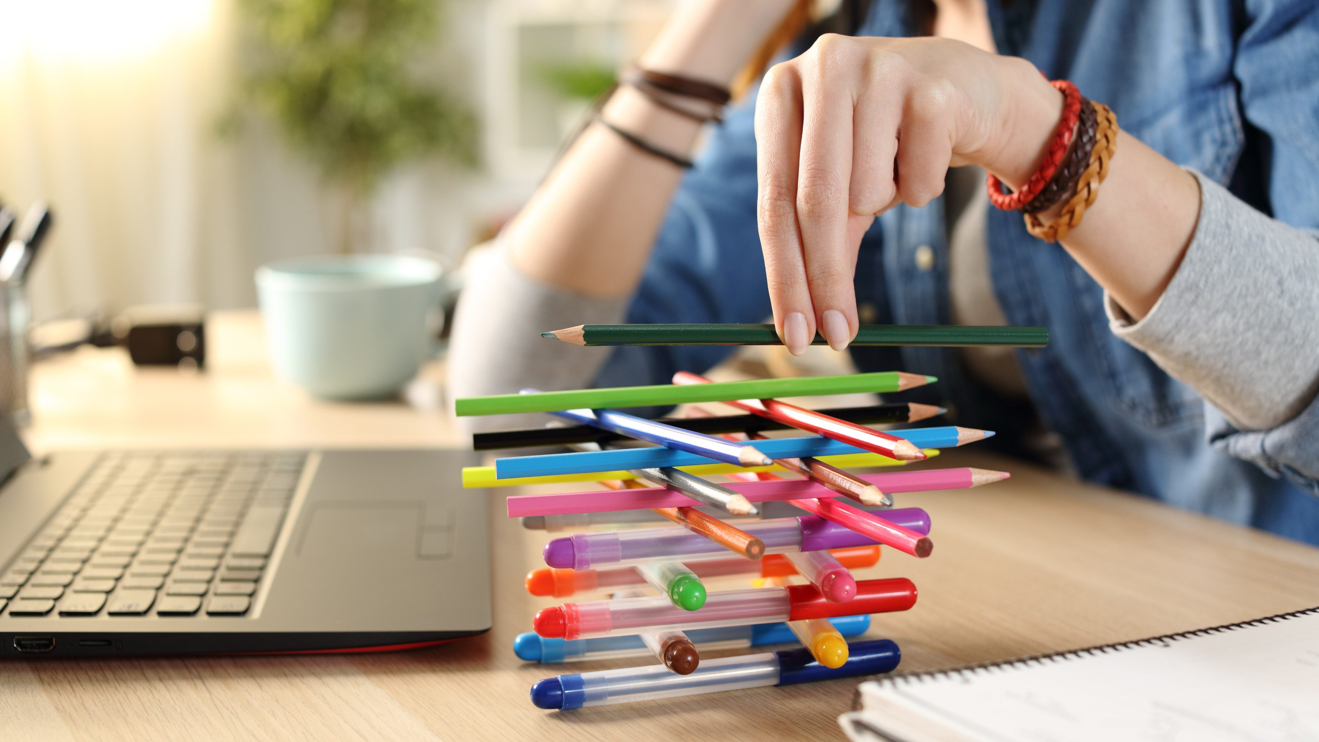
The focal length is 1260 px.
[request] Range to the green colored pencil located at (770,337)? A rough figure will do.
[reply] 0.44 metres
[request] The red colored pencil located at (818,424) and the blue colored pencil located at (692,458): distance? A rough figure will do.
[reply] 0.05 metres
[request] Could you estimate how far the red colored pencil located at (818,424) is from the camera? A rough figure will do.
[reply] 0.44 metres
